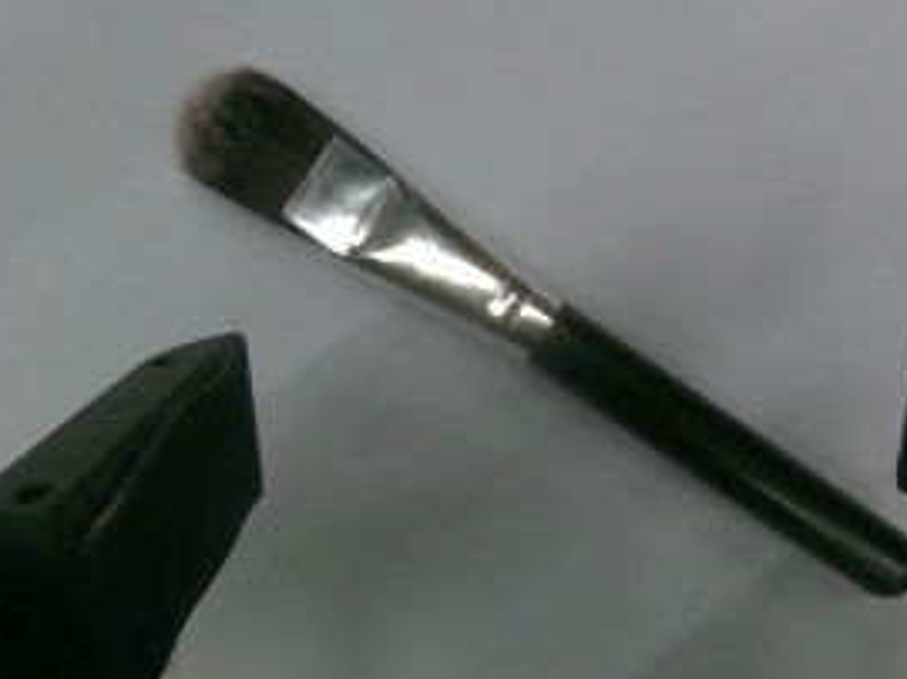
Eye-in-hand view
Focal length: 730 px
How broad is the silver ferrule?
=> It's about 13 mm across.
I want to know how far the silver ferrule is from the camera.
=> I'd say 119 mm.
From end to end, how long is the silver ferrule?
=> close to 45 mm
